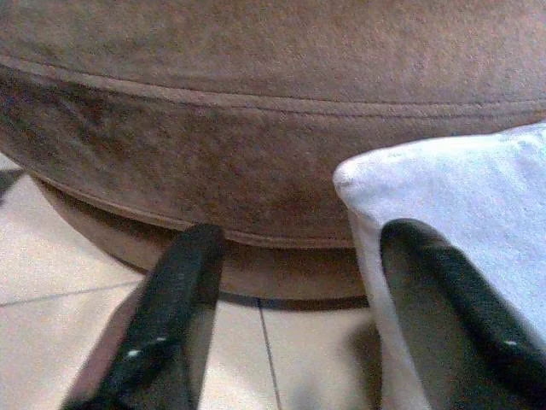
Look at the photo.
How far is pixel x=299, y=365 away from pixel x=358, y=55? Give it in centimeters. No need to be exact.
37 cm.

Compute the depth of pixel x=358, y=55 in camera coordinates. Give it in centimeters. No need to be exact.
16 cm.

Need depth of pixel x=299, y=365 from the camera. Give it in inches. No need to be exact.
16 in.

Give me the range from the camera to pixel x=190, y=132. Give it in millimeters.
191 mm.

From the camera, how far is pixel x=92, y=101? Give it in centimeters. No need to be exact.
19 cm.

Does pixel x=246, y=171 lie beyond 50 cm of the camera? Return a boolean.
False

